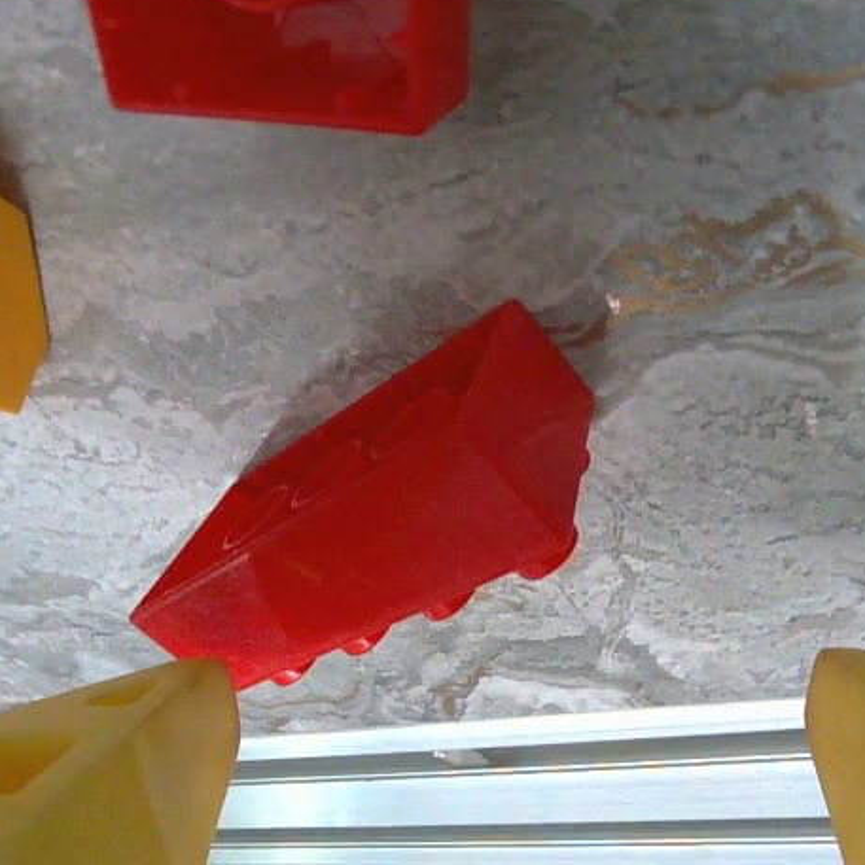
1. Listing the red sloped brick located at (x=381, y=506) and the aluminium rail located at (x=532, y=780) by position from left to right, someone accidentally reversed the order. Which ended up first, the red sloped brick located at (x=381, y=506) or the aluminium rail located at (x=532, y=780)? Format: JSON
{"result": "the aluminium rail"}
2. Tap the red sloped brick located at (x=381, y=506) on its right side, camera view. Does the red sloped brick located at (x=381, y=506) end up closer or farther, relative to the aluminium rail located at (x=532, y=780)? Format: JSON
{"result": "farther"}
